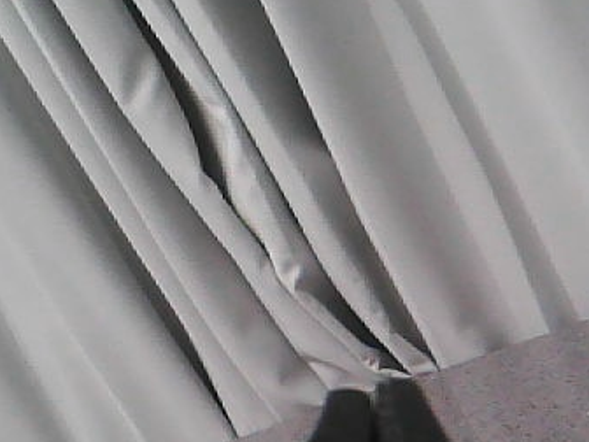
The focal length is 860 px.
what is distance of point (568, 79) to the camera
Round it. 0.65 m
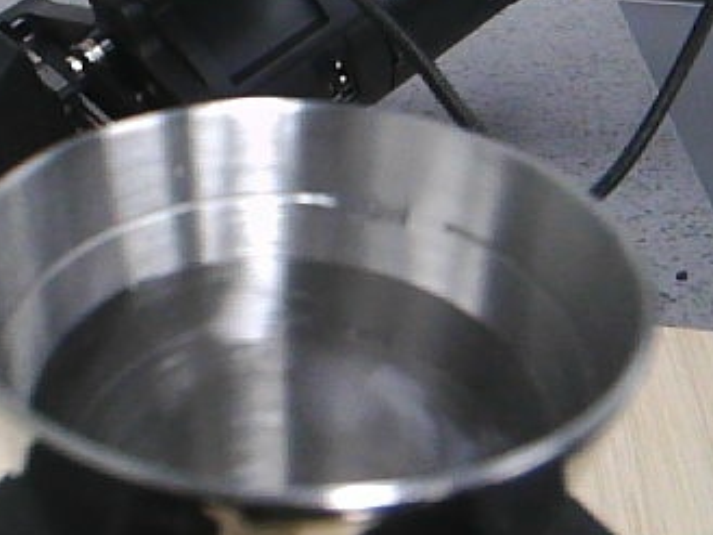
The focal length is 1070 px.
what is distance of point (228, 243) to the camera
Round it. 0.12 m
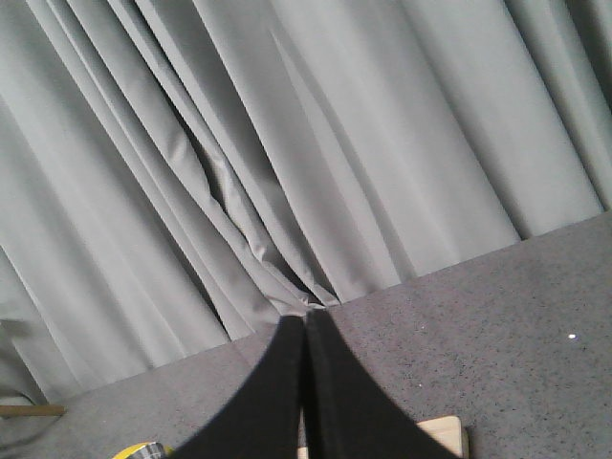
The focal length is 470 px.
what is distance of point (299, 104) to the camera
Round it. 0.72 m
